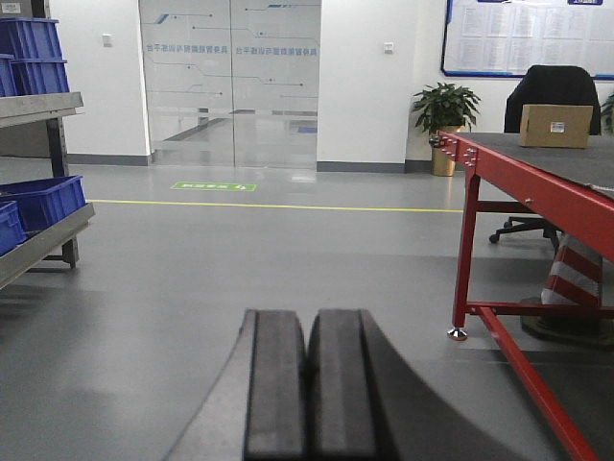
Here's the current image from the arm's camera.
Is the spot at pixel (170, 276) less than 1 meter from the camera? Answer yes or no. No
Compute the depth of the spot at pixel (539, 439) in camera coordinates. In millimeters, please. Somewhere near 1299 millimeters.
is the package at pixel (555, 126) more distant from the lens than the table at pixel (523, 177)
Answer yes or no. Yes
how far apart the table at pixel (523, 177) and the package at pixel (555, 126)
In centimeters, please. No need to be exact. ~39 centimeters
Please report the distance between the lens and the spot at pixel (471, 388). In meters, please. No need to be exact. Roughly 1.53 meters from the viewpoint.
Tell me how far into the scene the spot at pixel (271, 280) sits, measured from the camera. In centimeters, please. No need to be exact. The depth is 232 centimeters.
